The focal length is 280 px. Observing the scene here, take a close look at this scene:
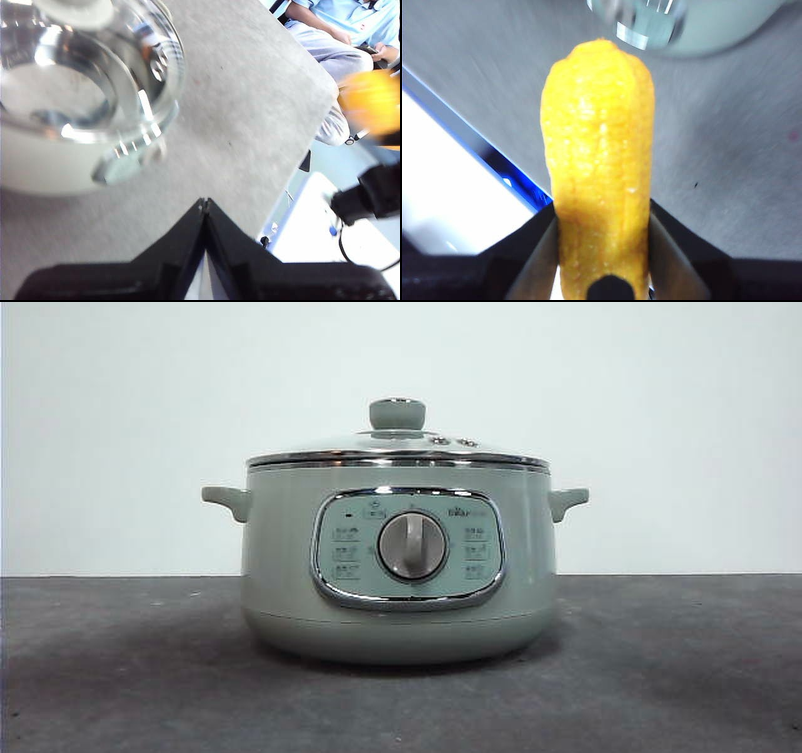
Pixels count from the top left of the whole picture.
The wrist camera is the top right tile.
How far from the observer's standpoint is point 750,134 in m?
0.348

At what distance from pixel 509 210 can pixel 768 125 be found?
338 millimetres

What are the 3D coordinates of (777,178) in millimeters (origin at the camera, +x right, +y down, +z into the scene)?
(207, 36, 344)

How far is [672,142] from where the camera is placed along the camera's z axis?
35.1cm

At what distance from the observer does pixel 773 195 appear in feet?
1.126

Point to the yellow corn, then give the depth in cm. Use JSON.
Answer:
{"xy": [598, 157], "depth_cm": 9.2}

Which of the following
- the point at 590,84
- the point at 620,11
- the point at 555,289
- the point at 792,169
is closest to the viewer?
the point at 590,84

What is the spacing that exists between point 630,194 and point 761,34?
35.1 centimetres

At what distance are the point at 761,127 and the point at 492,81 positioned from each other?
34.1cm

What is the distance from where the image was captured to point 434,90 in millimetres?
362

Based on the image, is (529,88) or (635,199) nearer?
(635,199)

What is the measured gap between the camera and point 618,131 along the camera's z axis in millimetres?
91

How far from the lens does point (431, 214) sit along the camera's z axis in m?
0.358

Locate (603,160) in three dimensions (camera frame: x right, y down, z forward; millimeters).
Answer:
(-1, 4, 92)

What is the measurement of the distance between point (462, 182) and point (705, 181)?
0.303 meters

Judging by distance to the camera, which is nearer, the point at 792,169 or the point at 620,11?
the point at 620,11

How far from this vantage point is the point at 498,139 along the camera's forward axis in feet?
1.174

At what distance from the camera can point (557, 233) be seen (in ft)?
0.355
